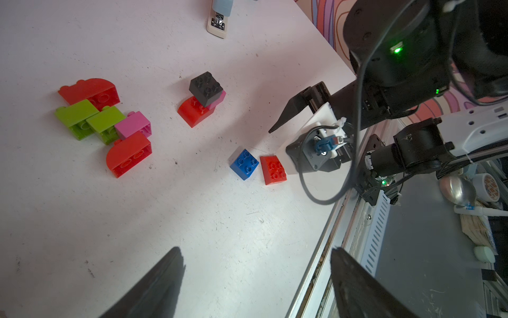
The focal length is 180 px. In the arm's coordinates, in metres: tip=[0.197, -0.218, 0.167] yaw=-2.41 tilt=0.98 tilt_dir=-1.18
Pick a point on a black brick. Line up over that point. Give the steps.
Black brick: at (206, 88)
Where the gripper would land: (198, 250)
Offset right in the picture: about -0.024 m (measured in the arm's xy plane; from this camera angle, the point appears right of the landing spot)
Offset up in the picture: about 0.184 m
Picture right, in the arm's axes = (cos(yaw), sin(yaw)) = (cos(-2.41), sin(-2.41)) = (-0.744, -0.668)
Picture up, in the arm's axes = (-sin(yaw), cos(yaw)) = (0.668, -0.744)
Move = offset right * picture right + offset up * picture up = -0.024 * (-0.744, -0.668) + 0.184 * (0.668, -0.744) = (0.141, -0.121) m
New position = tip + move = (0.197, -0.218) + (0.141, -0.121) = (0.338, -0.339) m
Length of the move = sqrt(0.141^2 + (-0.121)^2) = 0.186 m
Lined up to begin with (within 0.02 m)? 0.186 >= 0.02, so no
